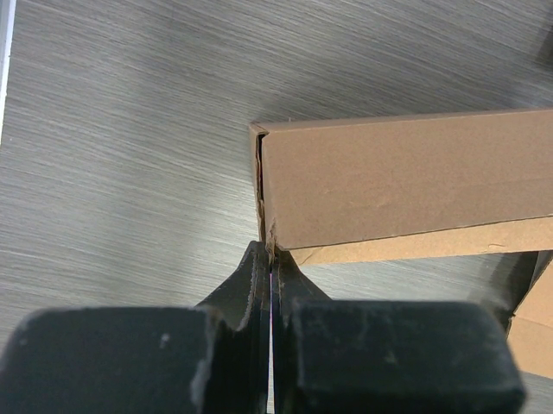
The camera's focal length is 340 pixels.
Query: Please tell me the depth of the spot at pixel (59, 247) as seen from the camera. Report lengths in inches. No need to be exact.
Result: 13 inches
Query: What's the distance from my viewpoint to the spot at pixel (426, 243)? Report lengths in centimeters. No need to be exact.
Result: 16 centimeters
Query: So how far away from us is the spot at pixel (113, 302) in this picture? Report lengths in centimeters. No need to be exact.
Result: 35 centimeters
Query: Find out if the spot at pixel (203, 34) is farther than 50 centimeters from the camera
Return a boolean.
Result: False
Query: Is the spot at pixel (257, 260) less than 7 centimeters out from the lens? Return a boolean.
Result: False
